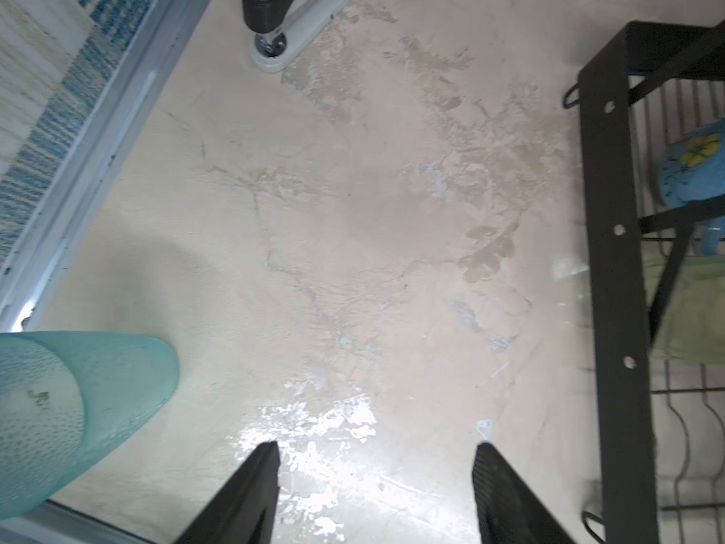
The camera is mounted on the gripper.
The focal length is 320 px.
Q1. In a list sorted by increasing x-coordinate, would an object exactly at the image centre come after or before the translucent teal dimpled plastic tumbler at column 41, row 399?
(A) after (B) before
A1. A

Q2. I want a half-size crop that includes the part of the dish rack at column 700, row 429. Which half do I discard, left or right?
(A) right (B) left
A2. B

